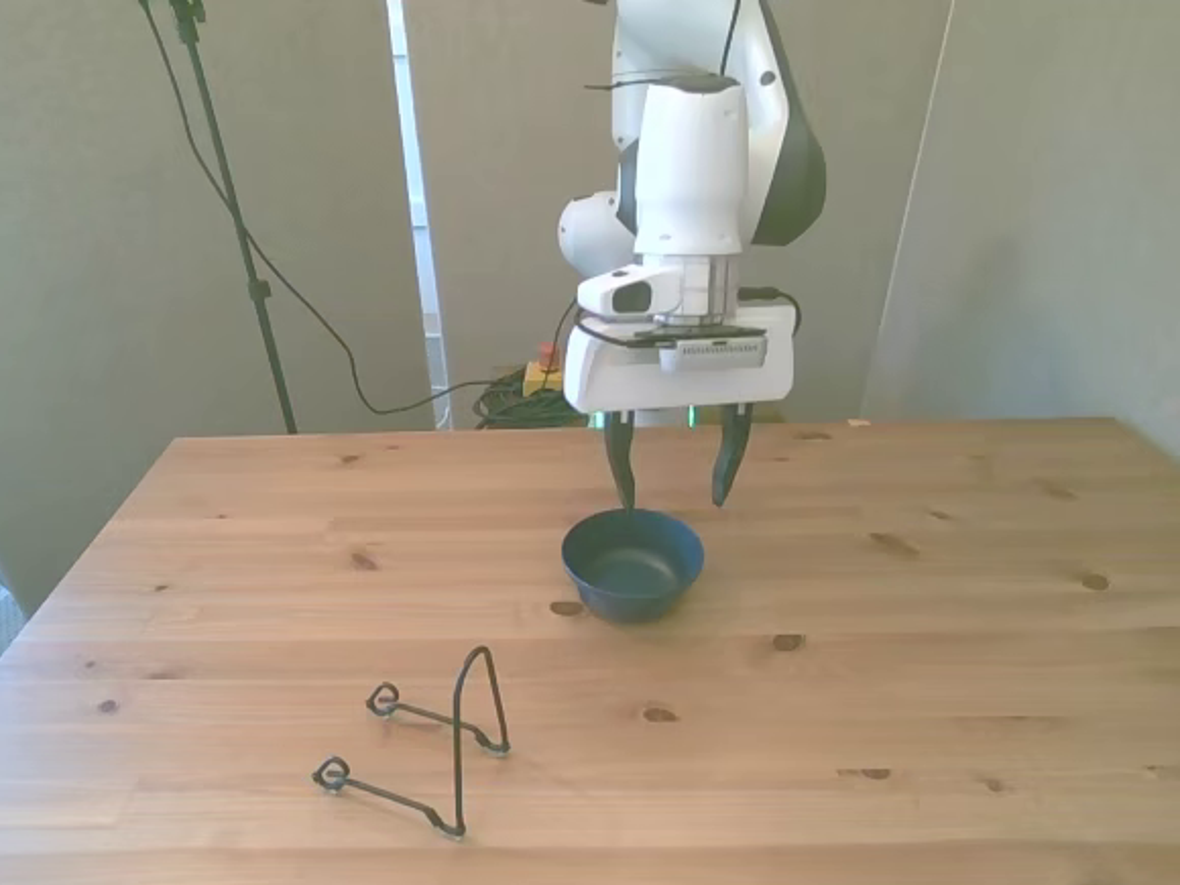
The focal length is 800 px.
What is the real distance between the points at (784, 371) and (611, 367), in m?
0.156
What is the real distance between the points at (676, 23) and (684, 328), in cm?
32.8
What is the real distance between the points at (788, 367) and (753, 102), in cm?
25.3
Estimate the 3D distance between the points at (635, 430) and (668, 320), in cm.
9.5
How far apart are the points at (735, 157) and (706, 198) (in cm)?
3.6
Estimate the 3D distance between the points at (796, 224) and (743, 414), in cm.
16.6
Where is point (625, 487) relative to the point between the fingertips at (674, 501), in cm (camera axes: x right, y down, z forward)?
-4.7, -1.3, -2.6
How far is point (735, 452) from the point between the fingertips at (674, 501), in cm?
6.9
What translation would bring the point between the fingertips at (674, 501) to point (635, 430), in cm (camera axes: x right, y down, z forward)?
-4.0, -6.1, -4.2
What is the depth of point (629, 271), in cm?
64.1
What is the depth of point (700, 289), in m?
0.616
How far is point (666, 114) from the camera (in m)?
0.588
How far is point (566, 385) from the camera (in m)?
0.665
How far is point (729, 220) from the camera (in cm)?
61.2
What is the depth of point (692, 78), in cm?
58.5
